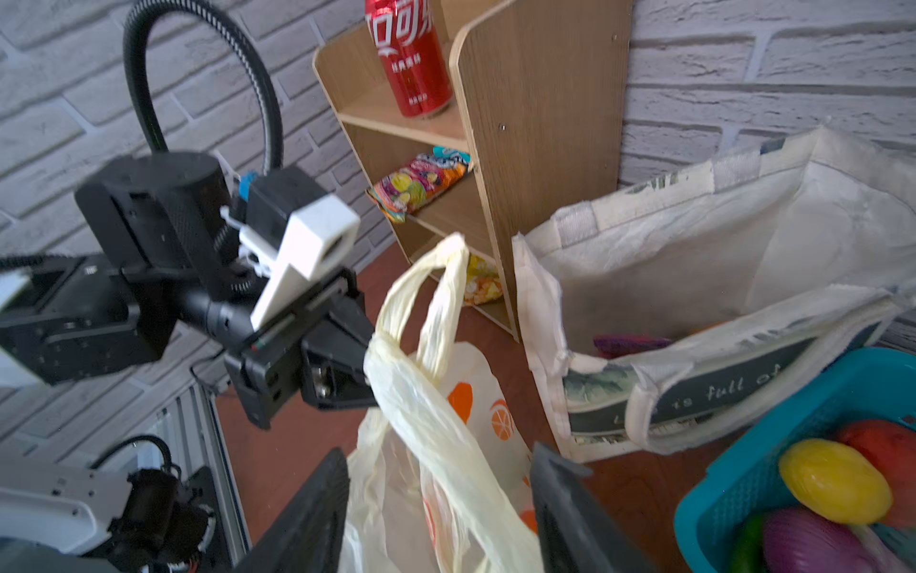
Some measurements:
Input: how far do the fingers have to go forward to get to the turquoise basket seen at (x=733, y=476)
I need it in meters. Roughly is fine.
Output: 0.10 m.
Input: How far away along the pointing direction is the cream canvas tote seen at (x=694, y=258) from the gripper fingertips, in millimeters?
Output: 270 mm.
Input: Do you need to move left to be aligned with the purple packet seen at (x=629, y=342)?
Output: Nope.
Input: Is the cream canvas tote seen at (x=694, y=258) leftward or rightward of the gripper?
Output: Right.
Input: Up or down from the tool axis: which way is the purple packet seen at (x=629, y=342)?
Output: Down.
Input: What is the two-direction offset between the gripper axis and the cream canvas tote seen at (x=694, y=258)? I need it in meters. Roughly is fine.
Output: Right by 0.29 m / down by 0.06 m.
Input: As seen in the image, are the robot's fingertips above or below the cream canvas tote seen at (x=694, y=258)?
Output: Below.
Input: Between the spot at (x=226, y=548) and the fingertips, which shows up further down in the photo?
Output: The spot at (x=226, y=548).
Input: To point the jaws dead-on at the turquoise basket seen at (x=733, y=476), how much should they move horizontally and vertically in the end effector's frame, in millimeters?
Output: Right by 242 mm / down by 164 mm.
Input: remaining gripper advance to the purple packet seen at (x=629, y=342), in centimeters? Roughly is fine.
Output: 20 cm.
